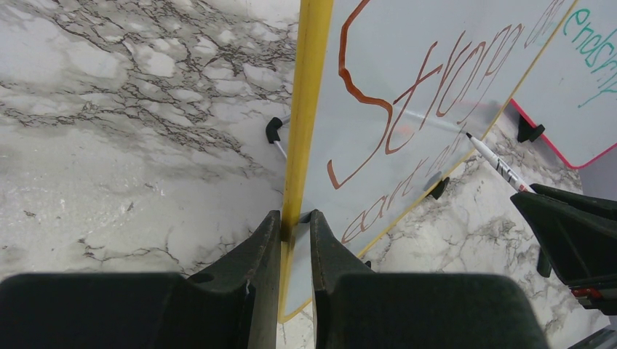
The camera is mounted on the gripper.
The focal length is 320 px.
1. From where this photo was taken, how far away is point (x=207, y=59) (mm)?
Roughly 276 mm.
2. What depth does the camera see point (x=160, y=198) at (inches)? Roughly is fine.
Roughly 9 in.
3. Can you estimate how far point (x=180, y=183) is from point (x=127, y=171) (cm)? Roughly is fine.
Roughly 4 cm.
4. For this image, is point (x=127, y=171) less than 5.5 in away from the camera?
No.
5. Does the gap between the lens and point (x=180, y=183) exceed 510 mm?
No.
